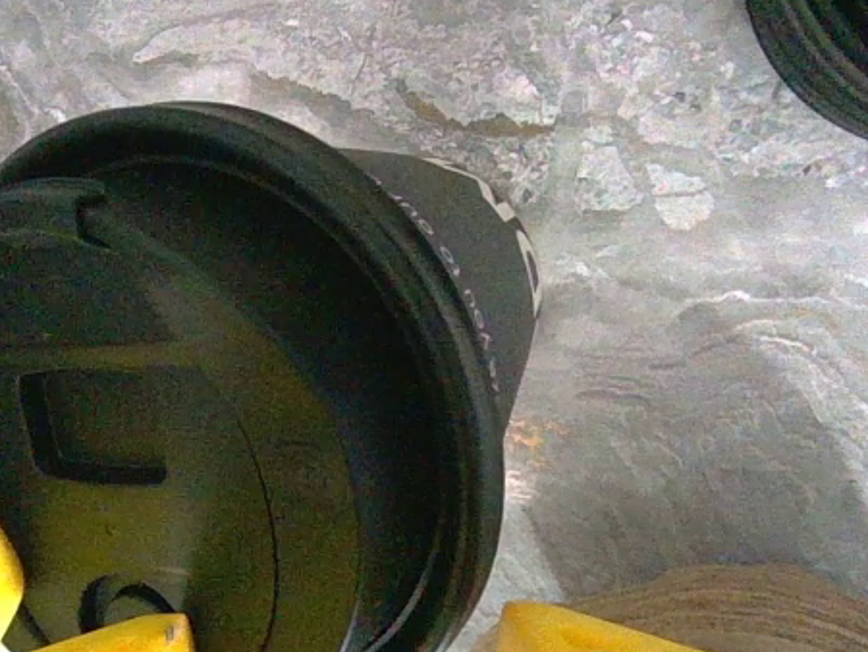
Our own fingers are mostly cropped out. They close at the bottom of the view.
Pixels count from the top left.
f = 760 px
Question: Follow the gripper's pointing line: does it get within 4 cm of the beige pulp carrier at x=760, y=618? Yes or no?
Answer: no

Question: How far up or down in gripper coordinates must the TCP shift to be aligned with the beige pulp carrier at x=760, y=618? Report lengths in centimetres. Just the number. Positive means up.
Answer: -2.5

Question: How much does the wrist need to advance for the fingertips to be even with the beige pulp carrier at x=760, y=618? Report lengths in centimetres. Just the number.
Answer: 2.9

